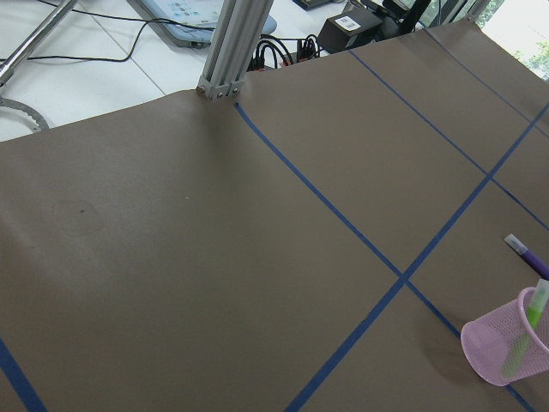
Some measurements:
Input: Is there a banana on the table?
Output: No, there isn't one.
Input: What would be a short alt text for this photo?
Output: Brown work surface with blue lines and a pen cup
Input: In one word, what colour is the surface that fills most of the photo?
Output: Brown
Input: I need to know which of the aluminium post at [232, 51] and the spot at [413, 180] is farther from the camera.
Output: spot at [413, 180]
